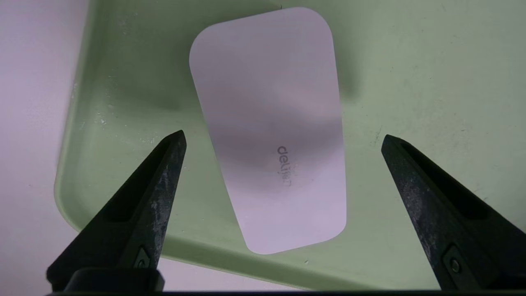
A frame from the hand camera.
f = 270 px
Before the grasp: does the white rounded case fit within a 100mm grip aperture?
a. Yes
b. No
a. Yes
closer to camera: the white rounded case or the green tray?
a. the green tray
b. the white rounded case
b. the white rounded case
